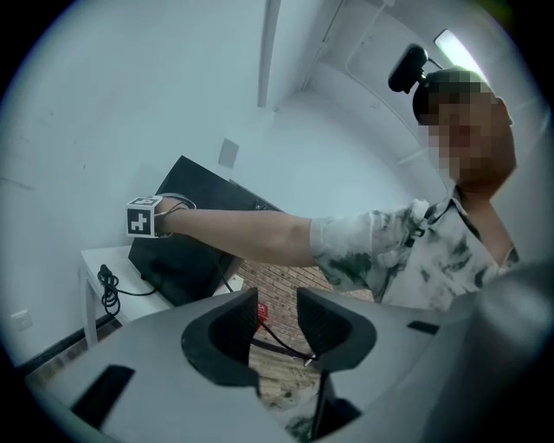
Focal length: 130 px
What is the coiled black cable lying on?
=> a white table
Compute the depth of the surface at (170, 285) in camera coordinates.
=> 0.35 meters
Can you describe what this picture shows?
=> A fisheye view past a gripper's dark jaws shows a person in a patterned shirt stretching an arm toward a large black box-shaped object on a white table.
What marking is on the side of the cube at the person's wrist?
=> a black and white square marker
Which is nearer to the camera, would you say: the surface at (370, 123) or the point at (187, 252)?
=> the point at (187, 252)
